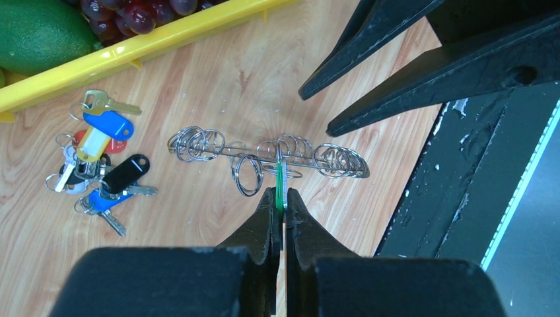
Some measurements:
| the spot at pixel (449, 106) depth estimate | 31cm |
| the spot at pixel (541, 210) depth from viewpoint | 32cm |
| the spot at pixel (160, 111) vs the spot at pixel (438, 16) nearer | the spot at pixel (438, 16) |
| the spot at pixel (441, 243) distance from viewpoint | 32cm |
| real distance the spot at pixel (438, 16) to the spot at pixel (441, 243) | 26cm |
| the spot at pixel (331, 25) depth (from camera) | 29cm |
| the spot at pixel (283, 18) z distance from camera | 28cm |
